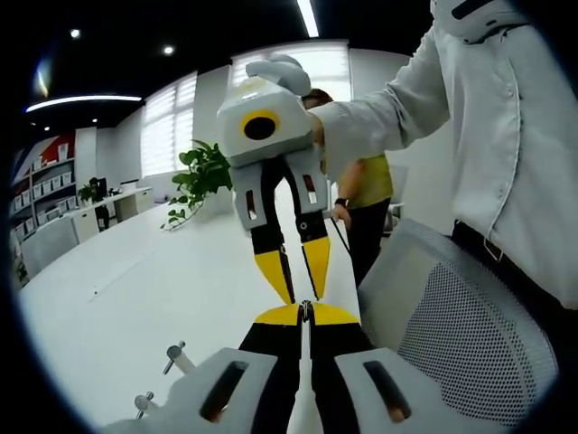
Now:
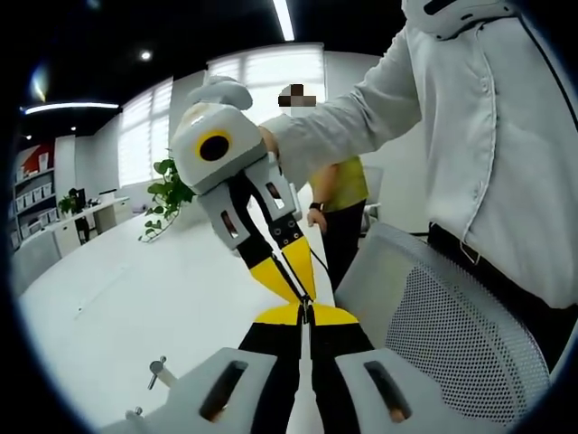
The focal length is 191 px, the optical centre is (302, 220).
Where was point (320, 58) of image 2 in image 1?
[345, 55]
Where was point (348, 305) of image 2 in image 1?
[370, 300]
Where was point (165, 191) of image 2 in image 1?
[191, 181]
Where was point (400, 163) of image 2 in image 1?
[424, 163]
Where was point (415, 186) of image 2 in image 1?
[439, 188]
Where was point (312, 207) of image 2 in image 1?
[338, 203]
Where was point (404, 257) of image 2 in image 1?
[428, 253]
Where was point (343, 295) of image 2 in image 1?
[367, 290]
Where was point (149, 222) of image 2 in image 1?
[172, 211]
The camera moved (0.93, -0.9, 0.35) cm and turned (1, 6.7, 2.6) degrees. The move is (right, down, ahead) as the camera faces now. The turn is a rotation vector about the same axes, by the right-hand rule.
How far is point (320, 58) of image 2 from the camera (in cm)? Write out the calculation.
Match in image 1: (345, 55)
Lens distortion: too large to triangulate
Depth by eye ≈ 188.3 cm
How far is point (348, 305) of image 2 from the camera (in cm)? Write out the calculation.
Match in image 1: (370, 300)
Lens distortion: too large to triangulate
Depth by eye ≈ 31.0 cm
